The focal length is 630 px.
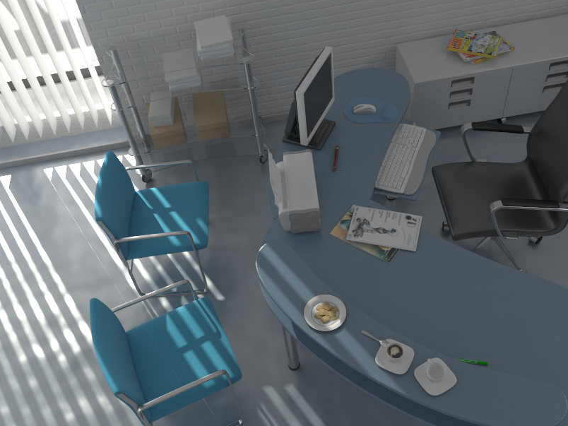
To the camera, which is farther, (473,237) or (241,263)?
(241,263)

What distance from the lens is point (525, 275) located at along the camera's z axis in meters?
2.57

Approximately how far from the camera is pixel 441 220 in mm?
3761

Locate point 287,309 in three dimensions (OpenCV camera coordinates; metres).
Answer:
(0.01, 0.37, 2.40)

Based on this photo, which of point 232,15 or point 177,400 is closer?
point 177,400

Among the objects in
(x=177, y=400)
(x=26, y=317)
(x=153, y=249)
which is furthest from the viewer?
(x=26, y=317)

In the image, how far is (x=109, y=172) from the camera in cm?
332

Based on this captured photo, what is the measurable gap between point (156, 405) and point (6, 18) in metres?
2.56

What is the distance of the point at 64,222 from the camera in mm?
4025

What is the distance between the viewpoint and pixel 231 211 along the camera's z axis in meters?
3.95

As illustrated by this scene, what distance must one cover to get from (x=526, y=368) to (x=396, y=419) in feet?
2.88

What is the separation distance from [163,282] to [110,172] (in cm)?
74

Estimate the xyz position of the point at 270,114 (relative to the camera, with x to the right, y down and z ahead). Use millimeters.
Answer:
(-99, -708, 4466)

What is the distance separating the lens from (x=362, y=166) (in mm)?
3054

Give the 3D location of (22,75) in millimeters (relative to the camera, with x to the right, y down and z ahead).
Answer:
(-1928, -1012, 4540)

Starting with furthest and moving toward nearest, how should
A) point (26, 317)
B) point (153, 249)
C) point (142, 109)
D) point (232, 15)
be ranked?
point (142, 109)
point (232, 15)
point (26, 317)
point (153, 249)

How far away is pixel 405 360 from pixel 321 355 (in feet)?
1.15

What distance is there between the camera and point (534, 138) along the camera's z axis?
3.25 m

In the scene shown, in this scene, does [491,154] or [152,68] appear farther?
[491,154]

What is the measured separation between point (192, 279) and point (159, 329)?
0.69m

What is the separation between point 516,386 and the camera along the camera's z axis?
2.14m

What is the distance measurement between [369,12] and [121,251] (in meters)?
2.15

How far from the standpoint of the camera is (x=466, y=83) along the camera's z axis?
12.9 ft
